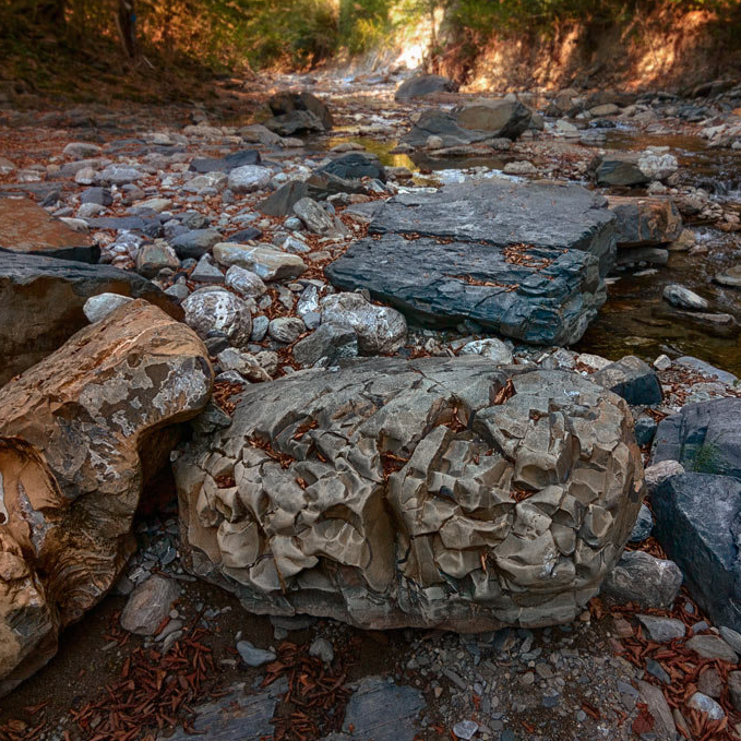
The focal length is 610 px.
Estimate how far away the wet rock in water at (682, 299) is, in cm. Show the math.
Edges: (664, 287), (706, 310)
Physical size ≈ 36.3 cm
Size in the image = √((706 − 664)² + (310 − 287)²) = 48 px
Distance from the camera = focal length × physical size / size in the image = 610 × 36.3 / 48 = 461.3 cm
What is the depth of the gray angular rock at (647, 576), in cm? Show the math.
Edges: (612, 570), (678, 592)
Physical size ≈ 22.5 cm
Size in the image = √((678 − 612)² + (592 − 570)²) = 70 px
Distance from the camera = focal length × physical size / size in the image = 610 × 22.5 / 70 = 196.1 cm
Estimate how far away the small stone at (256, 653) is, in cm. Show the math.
Edges: (236, 644), (275, 659)
Physical size ≈ 12.5 cm
Size in the image = √((275 − 236)² + (659 − 644)²) = 42 px
Distance from the camera = focal length × physical size / size in the image = 610 × 12.5 / 42 = 181.5 cm
